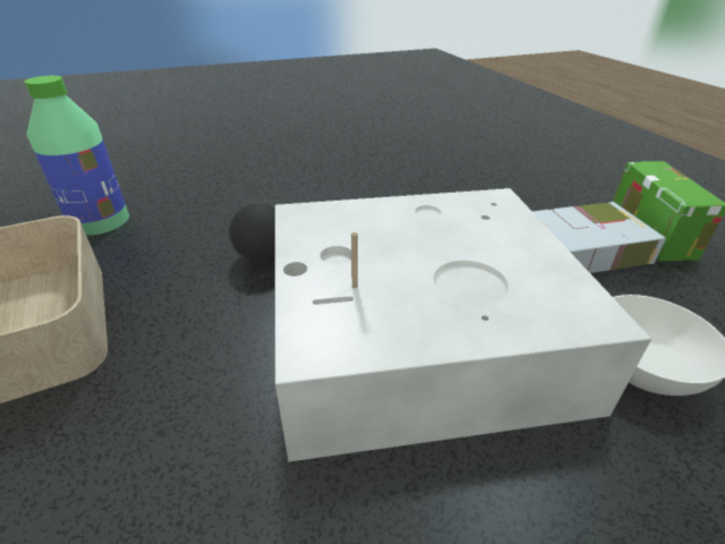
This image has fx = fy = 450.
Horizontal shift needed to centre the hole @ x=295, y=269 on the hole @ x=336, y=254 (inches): 1.3
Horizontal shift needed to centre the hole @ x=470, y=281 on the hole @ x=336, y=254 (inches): 3.8
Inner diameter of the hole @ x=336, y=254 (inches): 0.9
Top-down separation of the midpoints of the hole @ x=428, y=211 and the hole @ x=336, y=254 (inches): 3.8
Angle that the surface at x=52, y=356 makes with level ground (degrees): 90
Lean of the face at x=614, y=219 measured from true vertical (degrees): 90
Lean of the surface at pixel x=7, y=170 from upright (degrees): 90
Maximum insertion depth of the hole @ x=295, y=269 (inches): 0.4
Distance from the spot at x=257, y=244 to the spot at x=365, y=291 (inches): 6.1
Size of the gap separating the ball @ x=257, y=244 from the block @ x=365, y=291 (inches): 0.3
